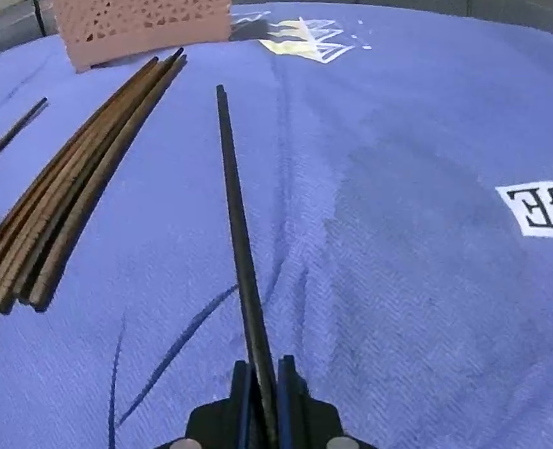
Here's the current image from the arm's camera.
How far from pixel (261,23) is pixel (328,58)? Measure in cm.
=> 13.8 cm.
Find a black chopstick. Give the pixel, then the depth in cm.
=> (234,186), 18.2 cm
